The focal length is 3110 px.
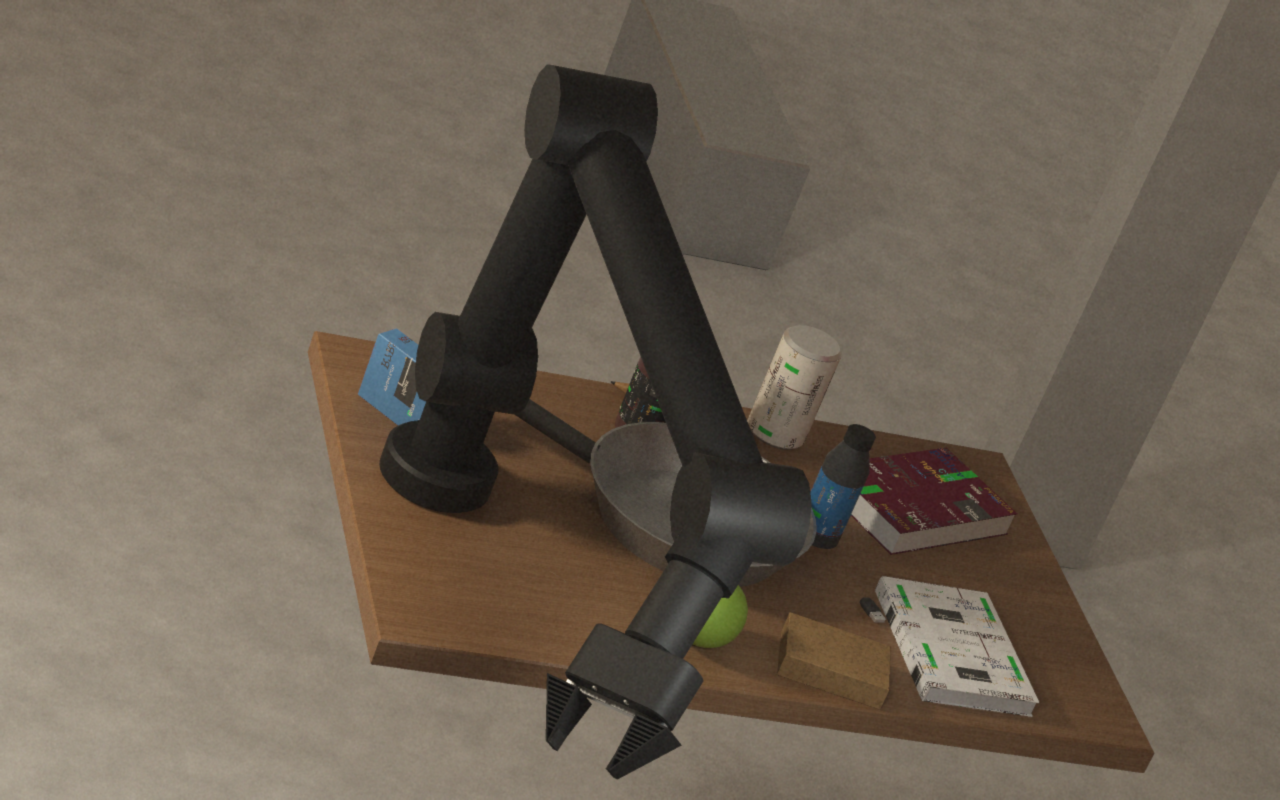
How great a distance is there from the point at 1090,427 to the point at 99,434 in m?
1.434

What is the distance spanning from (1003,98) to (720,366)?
3576 millimetres

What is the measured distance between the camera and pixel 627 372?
15.549 feet

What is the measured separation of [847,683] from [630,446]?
37.2cm

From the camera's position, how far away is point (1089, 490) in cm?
460.2

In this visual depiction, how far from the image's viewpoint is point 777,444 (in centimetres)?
331.9

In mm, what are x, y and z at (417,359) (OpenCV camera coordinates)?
(-215, -39, 2998)

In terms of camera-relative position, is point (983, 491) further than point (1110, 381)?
No

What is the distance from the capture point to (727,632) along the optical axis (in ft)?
9.605

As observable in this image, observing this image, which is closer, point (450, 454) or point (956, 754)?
point (450, 454)

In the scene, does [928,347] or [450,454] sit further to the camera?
[928,347]

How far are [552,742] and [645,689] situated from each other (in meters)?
0.094

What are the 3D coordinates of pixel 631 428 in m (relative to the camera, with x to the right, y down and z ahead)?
(-0.009, 0.029, 3.173)

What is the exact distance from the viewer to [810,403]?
3.297 m

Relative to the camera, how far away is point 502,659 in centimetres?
283.9

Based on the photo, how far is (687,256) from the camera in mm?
5130

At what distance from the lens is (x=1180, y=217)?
14.284 ft
